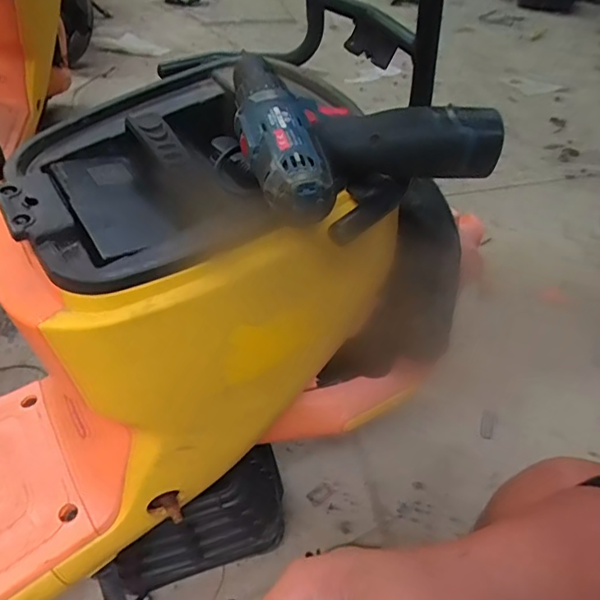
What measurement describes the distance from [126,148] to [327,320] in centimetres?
26.8

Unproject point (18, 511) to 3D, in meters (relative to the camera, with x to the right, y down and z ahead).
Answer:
(-0.318, 0.239, 0.577)

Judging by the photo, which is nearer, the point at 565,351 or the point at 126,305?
the point at 126,305

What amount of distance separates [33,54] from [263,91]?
55.36 inches

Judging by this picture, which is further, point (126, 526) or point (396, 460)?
point (396, 460)

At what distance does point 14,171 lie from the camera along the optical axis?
448 millimetres

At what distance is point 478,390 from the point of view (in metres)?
1.202

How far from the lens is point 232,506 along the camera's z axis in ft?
2.357

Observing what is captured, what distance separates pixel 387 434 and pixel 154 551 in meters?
0.487

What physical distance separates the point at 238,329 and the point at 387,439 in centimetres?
65.9

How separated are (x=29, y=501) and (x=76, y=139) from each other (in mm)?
407

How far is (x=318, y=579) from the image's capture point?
202 mm

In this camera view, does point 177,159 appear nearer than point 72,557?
Yes

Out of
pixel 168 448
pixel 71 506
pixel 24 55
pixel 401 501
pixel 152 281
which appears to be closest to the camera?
pixel 152 281

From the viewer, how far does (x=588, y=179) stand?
2495 mm

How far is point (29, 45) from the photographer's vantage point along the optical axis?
1.426m

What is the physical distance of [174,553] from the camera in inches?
28.58

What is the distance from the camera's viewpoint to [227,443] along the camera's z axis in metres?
0.582

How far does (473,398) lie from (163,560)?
74.3 centimetres

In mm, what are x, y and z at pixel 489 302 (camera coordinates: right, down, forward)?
(556, 8, 1499)

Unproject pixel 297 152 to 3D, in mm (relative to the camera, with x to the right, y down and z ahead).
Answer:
(-2, -101, 351)

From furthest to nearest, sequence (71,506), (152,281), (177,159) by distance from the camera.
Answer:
1. (71,506)
2. (177,159)
3. (152,281)

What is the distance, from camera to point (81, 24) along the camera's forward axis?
6.130 ft
